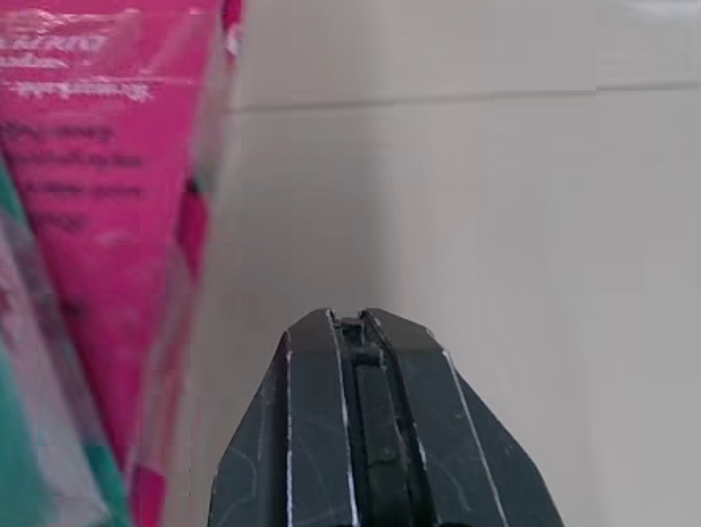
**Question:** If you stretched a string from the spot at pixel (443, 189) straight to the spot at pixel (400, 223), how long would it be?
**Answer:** around 1.5 cm

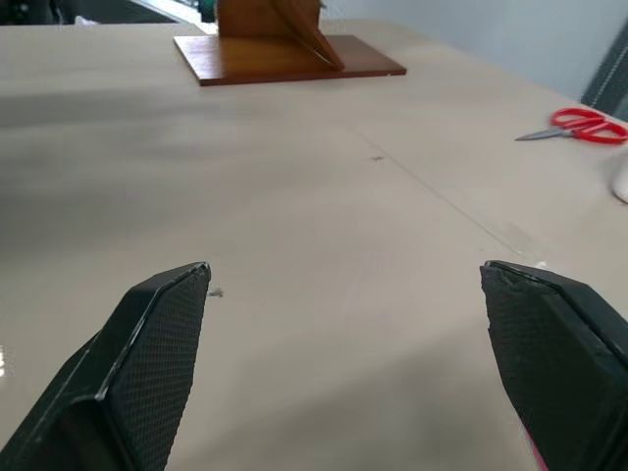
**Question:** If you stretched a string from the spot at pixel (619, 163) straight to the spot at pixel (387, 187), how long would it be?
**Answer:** around 26.1 cm

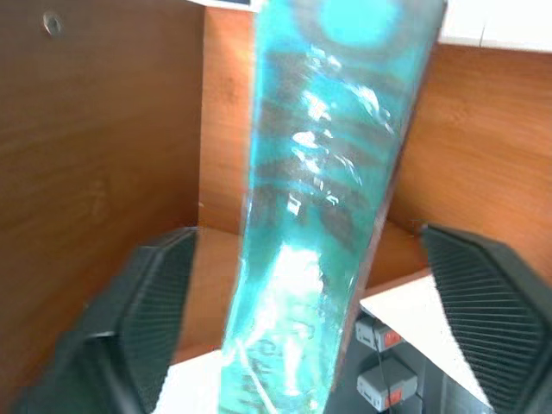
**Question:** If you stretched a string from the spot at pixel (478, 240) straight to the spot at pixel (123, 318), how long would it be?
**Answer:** around 8.2 cm

